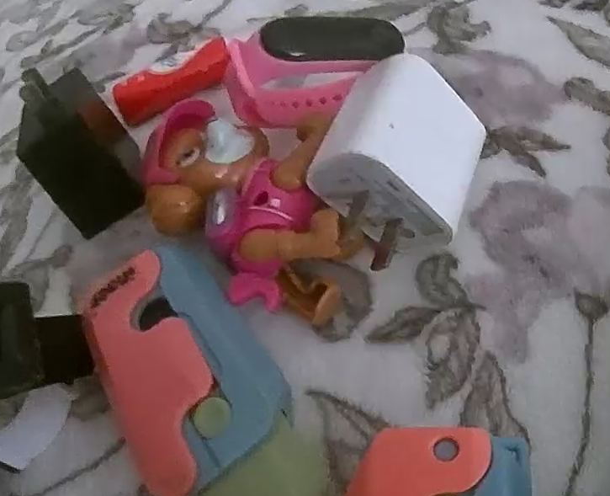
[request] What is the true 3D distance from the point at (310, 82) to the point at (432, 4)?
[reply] 0.113 meters
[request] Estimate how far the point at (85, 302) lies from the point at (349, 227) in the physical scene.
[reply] 0.083 meters
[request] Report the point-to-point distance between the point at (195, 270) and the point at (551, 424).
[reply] 0.108 meters
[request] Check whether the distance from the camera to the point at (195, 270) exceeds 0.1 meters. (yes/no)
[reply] yes
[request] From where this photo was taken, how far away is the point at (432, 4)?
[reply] 0.230 meters
